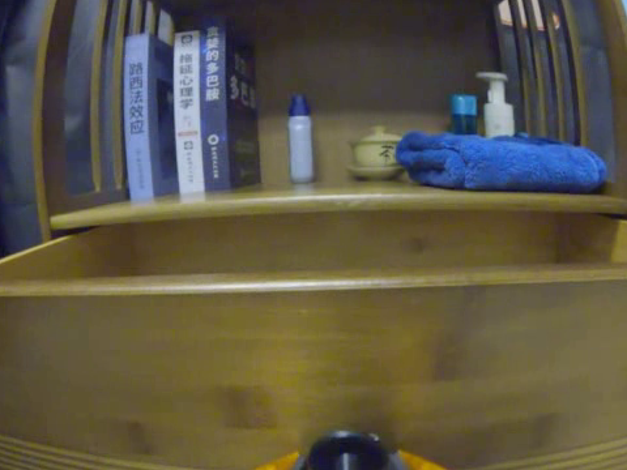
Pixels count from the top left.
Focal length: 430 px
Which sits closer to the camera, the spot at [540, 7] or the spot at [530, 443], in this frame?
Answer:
the spot at [530, 443]
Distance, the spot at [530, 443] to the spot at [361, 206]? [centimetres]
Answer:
22.8 centimetres
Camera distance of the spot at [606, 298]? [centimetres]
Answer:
12.5 centimetres
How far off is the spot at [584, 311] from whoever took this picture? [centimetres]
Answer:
12.6 centimetres
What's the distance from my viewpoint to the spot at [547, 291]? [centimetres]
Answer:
12.6 centimetres
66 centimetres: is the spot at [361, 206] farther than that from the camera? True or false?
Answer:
false
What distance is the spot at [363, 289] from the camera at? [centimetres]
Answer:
13.1 centimetres
